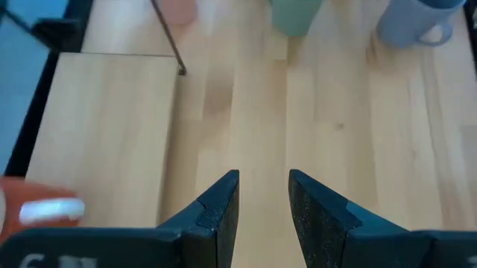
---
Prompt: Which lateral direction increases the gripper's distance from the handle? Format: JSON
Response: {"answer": "left"}

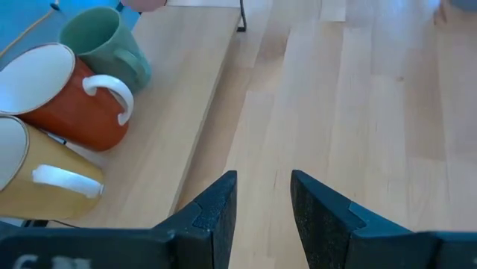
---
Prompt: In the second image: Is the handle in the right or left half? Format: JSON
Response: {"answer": "left"}

